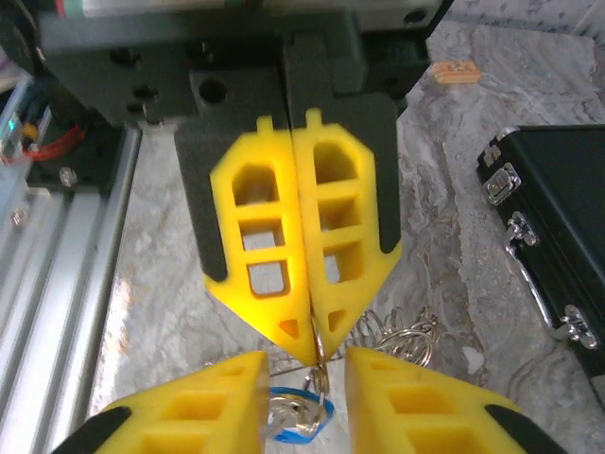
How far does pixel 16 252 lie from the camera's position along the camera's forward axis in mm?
294

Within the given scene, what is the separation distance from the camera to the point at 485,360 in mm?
305

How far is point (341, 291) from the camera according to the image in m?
0.095

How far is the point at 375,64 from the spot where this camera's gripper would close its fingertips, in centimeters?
8.9

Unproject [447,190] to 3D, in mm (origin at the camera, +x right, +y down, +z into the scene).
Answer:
(156, -40, 398)

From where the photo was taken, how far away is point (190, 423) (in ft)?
0.197

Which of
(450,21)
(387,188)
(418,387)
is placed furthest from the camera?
(450,21)

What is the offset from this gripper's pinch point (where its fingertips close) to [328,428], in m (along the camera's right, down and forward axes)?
(0.016, 0.108, 0.168)

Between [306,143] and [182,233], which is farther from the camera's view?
[182,233]

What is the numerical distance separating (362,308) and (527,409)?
279 millimetres

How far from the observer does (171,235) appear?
0.322 metres

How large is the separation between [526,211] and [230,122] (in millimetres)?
342

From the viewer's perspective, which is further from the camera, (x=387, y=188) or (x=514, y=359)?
(x=514, y=359)

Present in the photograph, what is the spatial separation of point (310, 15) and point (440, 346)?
289 mm

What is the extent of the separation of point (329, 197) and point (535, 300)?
1.092 feet

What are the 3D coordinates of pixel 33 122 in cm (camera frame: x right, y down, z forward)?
(-26.5, -10.3, 35.8)

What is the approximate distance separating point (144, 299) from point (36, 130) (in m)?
0.212

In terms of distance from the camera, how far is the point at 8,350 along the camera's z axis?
0.845 feet

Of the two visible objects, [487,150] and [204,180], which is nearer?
[204,180]

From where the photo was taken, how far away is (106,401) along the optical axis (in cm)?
25.0

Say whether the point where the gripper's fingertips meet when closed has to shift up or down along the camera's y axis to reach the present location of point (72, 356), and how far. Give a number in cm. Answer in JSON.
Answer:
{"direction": "down", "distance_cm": 5.7}

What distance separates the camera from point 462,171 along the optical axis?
418mm

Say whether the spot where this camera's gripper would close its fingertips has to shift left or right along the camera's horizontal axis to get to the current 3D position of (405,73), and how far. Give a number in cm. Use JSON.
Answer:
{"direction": "right", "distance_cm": 3.1}

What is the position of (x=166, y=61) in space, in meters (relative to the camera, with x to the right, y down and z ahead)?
(-0.032, -0.038, 0.085)

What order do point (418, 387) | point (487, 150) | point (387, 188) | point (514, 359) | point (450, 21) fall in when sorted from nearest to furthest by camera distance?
1. point (418, 387)
2. point (387, 188)
3. point (514, 359)
4. point (487, 150)
5. point (450, 21)

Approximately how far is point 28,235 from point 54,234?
0.73 inches

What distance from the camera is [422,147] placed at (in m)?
0.429
